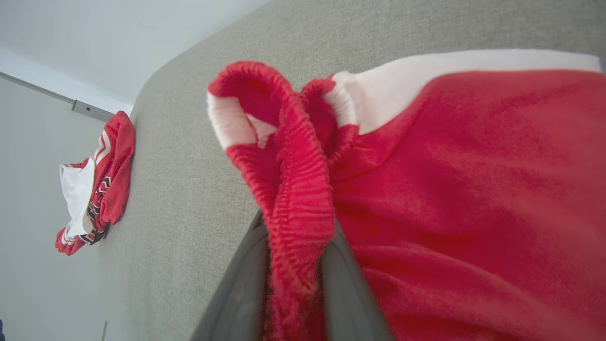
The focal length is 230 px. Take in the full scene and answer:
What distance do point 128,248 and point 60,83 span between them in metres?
0.954

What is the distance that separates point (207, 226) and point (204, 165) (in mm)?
65

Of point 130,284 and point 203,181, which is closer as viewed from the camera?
point 203,181

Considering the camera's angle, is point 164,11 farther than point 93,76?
No

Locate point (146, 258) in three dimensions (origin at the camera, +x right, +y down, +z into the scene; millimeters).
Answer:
(-199, 89, 288)

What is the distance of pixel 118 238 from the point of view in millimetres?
359

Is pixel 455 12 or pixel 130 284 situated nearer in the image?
pixel 455 12

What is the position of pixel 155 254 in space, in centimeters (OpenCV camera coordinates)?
(-17.5, 7.9, 27.0)

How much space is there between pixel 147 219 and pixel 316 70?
276 mm

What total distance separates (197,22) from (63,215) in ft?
2.865

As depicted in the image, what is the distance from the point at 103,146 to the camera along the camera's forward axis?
1.227 feet

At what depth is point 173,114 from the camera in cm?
32.0

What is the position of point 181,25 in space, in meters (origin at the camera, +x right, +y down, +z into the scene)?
(-0.283, -0.376, 0.523)

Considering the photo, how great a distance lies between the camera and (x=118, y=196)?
0.346m

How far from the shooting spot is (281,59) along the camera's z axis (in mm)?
208

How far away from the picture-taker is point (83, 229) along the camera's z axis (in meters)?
0.344

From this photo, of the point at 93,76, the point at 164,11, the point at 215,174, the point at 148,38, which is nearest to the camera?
the point at 215,174

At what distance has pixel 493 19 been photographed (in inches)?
4.57

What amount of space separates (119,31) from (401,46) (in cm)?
74.7

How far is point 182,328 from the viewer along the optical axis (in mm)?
222

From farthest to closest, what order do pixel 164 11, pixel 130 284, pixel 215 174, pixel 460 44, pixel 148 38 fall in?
pixel 148 38, pixel 164 11, pixel 130 284, pixel 215 174, pixel 460 44

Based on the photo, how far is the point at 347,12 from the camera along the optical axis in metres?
0.178

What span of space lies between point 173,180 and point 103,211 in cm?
18.2
